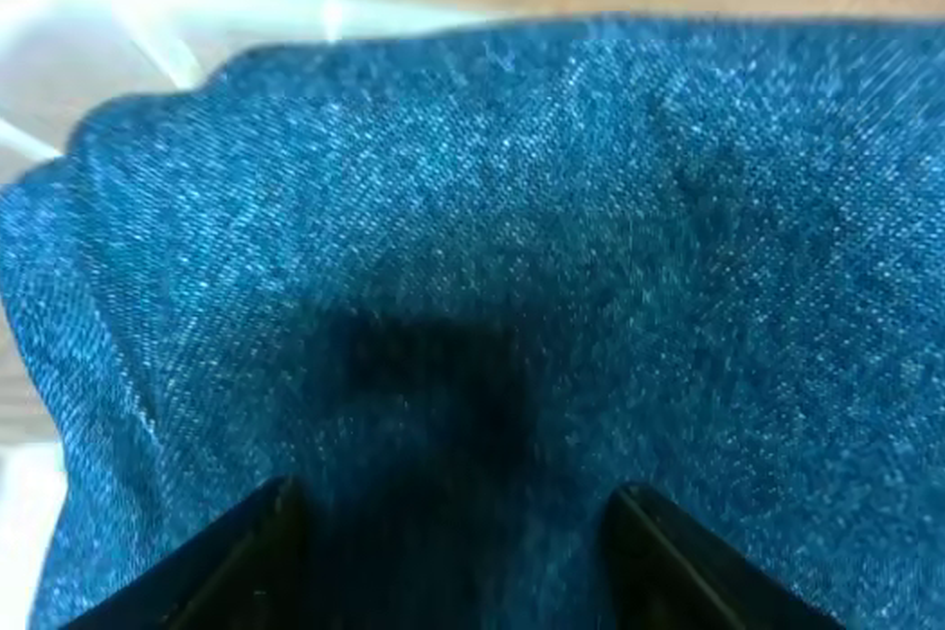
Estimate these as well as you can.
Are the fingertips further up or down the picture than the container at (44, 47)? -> In the picture, the fingertips appear further down.
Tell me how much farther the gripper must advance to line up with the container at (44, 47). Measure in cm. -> Roughly 22.5 cm ahead of the tips.
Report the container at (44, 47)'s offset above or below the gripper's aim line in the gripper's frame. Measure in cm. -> Looks like 6.8 cm up.
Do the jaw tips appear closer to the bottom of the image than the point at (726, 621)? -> No.
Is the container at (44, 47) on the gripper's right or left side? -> Left!
